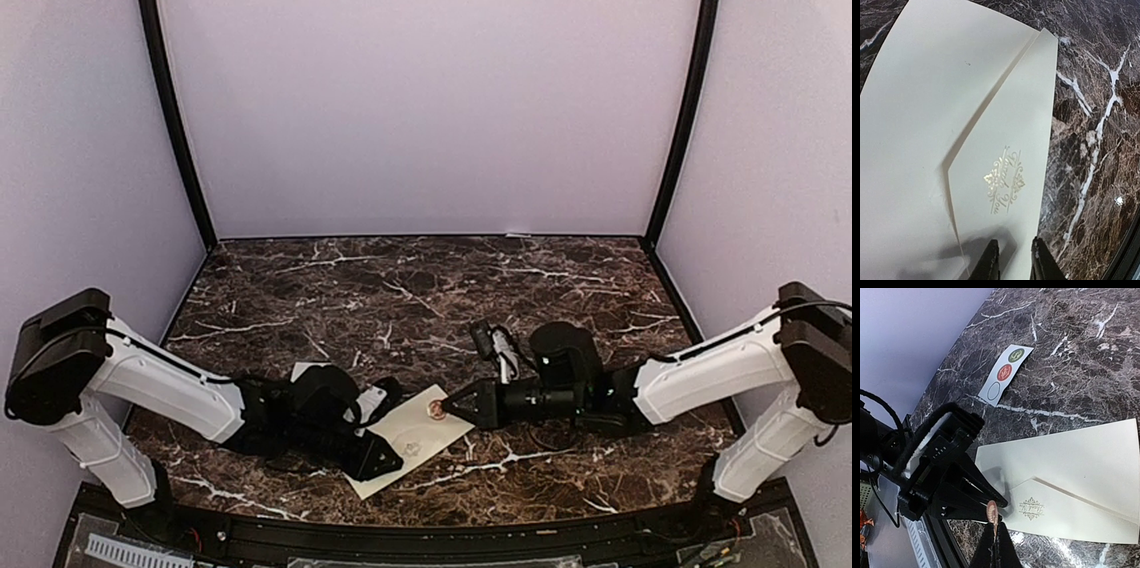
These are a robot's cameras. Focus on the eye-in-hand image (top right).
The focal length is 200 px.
Input: What move in the plane at right angles to the fingers makes the tool tip face the gold emblem at pixel (1003, 185) head-on, in inches? A rough figure will do. Answer in a sentence.
Output: The horizontal and vertical correction to target the gold emblem at pixel (1003, 185) is 0 inches to the left and 1 inch up.
Input: Does the TCP fall short of the gold emblem at pixel (1003, 185) after 2 inches along its heading?
Output: no
